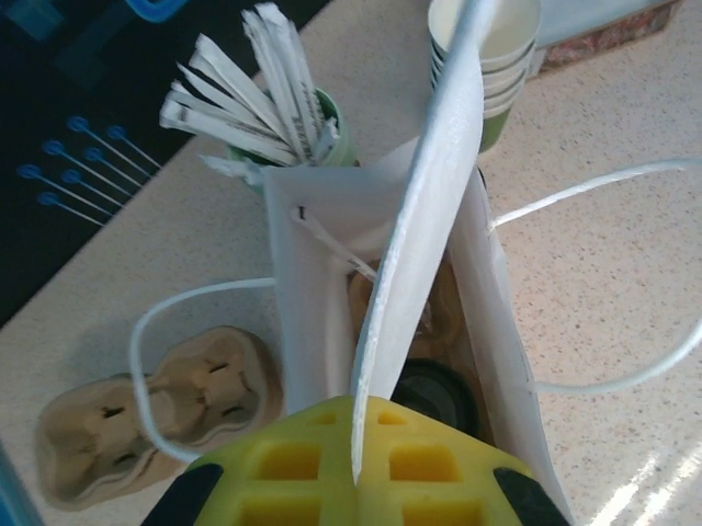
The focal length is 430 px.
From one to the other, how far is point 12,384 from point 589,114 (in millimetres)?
772

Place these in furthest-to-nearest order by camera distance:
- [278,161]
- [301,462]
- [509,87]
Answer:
[278,161], [509,87], [301,462]

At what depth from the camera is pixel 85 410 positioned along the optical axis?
40.5 cm

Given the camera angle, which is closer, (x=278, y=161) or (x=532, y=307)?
(x=278, y=161)

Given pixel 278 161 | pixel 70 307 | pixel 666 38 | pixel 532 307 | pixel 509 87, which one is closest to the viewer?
pixel 509 87

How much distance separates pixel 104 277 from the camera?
1.807 ft

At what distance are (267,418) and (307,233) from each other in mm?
189

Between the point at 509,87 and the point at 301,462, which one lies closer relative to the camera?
the point at 301,462

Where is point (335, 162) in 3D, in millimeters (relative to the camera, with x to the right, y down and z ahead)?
(-13, -85, 363)

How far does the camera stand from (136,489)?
1.290 feet

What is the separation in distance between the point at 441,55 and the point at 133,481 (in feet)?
1.486

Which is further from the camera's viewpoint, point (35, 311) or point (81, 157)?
point (35, 311)

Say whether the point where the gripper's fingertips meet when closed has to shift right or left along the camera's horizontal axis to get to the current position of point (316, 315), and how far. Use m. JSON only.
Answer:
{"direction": "left", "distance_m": 0.023}

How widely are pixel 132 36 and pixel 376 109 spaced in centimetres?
28.2

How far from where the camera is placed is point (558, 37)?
449 mm

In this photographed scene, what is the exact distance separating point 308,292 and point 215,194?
1.127 feet

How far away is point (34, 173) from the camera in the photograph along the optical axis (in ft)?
1.531

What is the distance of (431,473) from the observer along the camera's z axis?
0.071 m

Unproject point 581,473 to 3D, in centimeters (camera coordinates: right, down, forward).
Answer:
(21.2, 19.4, 38.7)

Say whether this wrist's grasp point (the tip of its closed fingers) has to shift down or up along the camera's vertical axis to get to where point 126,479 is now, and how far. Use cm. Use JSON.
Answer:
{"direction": "down", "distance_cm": 15.3}

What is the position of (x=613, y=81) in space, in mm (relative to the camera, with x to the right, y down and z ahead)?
(301, -207, 484)

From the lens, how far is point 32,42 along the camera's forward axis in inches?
15.36

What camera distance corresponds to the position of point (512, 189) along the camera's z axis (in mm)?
474

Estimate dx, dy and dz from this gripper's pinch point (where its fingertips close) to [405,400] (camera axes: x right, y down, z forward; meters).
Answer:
(0.040, 0.070, 0.229)

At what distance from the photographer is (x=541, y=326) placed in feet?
1.408

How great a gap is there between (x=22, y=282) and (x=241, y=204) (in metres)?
0.302

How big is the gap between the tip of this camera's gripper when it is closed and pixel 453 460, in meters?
0.030
